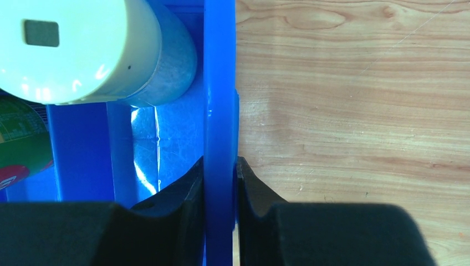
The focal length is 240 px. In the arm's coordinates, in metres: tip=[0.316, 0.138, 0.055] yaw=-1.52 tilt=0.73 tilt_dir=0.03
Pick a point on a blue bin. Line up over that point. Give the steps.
Blue bin: pixel (126, 148)
Where the gripper would land: (223, 163)
Offset right in the image ≈ -0.077 m
Offset up in the image ≈ 0.002 m
Image right, in the arm's axes = (cos(yaw), sin(yaw)) = (cos(-1.52), sin(-1.52)) = (0.051, -0.999)
Image up, in the arm's axes = (-sin(yaw), cos(yaw)) = (0.999, 0.051)
Move = offset right × image right + offset up × image up = -0.077 × (0.051, -0.999) + 0.002 × (0.999, 0.051) = (-0.002, 0.077) m
New position = tip + move = (0.316, 0.138) + (-0.002, 0.077) = (0.314, 0.215) m
Distance to move = √((-0.002)² + 0.077²) = 0.077 m
Lined up to begin with (within 0.02 m)? 0.077 ≥ 0.02, so no
